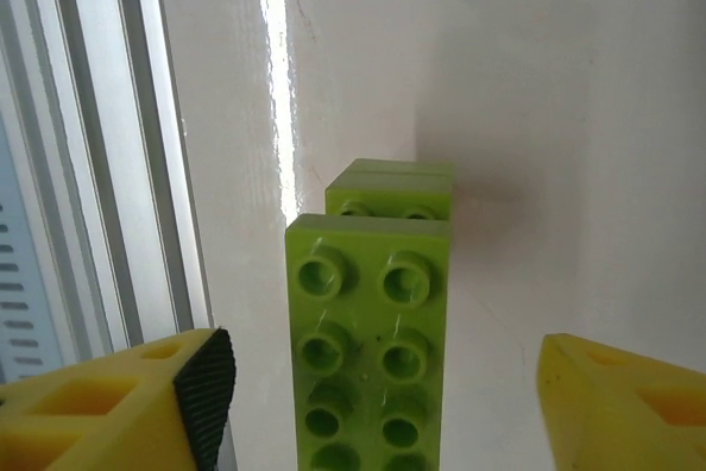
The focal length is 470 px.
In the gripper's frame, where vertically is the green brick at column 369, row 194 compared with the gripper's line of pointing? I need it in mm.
Up: 17 mm
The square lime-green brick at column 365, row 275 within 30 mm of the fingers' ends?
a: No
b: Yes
b
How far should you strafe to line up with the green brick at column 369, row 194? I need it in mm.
Left: 4 mm
